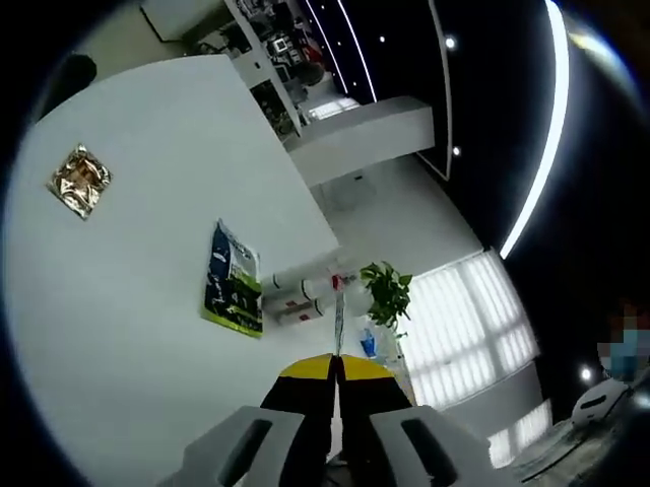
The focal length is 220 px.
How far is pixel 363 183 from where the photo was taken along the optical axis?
3458 mm

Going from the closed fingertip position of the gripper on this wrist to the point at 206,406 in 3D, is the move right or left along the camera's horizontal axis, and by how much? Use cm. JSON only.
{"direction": "left", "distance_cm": 12.4}

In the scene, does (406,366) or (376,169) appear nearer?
(406,366)

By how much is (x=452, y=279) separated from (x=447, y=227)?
773 millimetres

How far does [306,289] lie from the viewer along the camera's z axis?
31.7 centimetres

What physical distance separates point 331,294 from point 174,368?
10.34 inches

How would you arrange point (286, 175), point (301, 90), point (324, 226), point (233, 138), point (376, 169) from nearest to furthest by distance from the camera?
1. point (233, 138)
2. point (286, 175)
3. point (324, 226)
4. point (301, 90)
5. point (376, 169)

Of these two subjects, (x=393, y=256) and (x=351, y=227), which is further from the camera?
(x=351, y=227)

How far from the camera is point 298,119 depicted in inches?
89.71

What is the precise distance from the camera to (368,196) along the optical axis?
330.4cm

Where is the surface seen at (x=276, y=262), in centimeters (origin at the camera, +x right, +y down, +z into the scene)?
(-12.4, 1.1, 45.2)

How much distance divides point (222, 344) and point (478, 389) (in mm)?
2726

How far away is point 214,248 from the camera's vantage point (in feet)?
0.848

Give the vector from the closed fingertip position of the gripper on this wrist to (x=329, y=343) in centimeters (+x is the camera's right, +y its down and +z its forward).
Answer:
(-1.1, 19.7, 45.6)

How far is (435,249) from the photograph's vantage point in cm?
265.7

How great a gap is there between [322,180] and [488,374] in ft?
10.868

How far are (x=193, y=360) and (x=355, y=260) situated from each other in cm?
26.6

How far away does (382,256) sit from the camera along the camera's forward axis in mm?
2816

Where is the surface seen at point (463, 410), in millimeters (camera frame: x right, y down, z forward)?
(1472, 1748, 1637)

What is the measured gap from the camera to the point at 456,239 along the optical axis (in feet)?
8.604

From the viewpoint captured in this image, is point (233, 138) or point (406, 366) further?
point (406, 366)

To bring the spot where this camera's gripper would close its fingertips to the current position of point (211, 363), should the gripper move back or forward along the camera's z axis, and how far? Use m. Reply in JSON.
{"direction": "forward", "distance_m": 0.059}

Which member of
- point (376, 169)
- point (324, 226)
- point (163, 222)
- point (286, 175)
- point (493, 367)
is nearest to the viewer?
point (163, 222)

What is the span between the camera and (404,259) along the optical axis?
271.7cm

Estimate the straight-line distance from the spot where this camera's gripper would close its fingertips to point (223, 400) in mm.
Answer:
163

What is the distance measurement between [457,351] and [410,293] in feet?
3.107

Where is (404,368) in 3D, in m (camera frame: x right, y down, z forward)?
(0.803, 1.278, 2.124)
